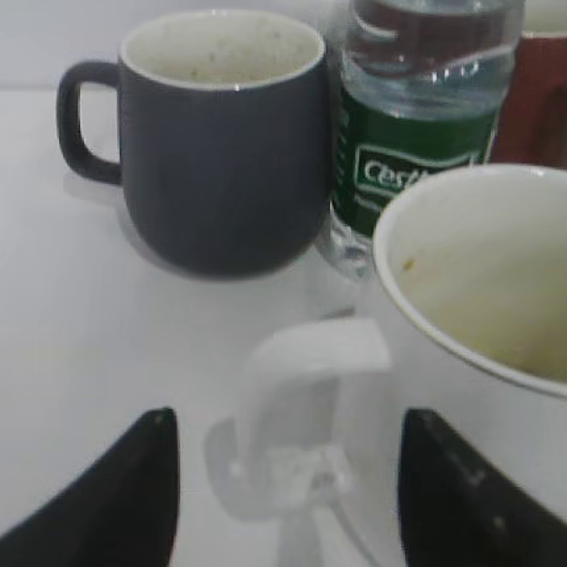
> From which side of the photo should a sideways-moving cover start so that the black mug at pixel [222, 172] stays visible longer than the white cup at pixel [526, 309], right or left? Answer in JSON.
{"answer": "right"}
> To push the white cup at pixel [526, 309] toward the black mug at pixel [222, 172], should I put my hand on the right or left side of the white cup at pixel [526, 309], as seen from the camera? Answer in JSON.
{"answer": "right"}
